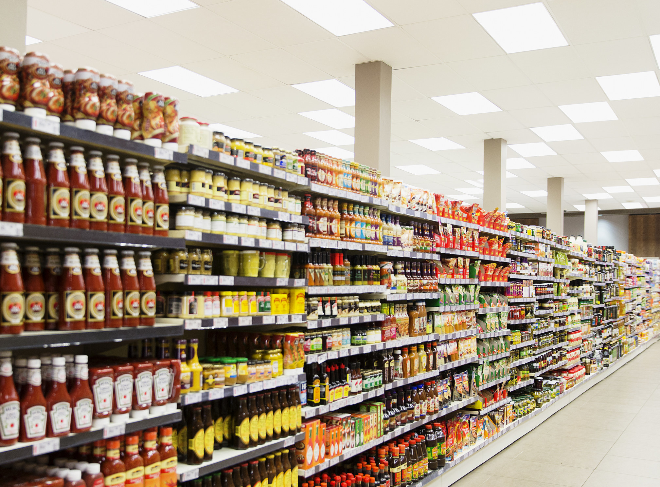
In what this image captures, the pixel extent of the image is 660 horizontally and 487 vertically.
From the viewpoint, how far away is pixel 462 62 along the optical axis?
6.05 m

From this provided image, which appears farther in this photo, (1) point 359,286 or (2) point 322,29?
(2) point 322,29

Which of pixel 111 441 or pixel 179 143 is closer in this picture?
pixel 111 441

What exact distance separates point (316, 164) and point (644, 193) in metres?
14.3

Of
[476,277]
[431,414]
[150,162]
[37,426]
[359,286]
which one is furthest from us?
[476,277]

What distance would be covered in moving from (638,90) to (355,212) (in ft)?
15.8

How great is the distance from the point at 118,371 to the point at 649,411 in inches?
324

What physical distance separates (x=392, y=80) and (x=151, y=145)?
460 centimetres

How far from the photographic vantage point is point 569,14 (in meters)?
4.89

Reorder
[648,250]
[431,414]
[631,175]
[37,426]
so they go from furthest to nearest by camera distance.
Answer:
[648,250]
[631,175]
[431,414]
[37,426]

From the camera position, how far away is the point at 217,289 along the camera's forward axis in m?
3.49

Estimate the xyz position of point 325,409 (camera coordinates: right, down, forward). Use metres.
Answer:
(-0.03, 1.10, 3.71)

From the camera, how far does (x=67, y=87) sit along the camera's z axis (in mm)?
2270

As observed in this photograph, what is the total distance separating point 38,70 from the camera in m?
2.12

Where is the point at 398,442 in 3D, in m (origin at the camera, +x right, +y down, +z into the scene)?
(0.58, 1.68, 4.73)

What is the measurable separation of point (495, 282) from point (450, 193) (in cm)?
914

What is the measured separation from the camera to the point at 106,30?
5.48m

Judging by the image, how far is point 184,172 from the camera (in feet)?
9.23

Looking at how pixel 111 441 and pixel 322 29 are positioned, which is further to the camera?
pixel 322 29

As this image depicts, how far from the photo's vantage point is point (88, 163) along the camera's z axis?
2.31 metres

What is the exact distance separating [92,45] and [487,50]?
413 centimetres

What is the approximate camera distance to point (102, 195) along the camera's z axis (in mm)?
2287

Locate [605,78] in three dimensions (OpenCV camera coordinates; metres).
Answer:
(3.22, -1.92, 6.53)
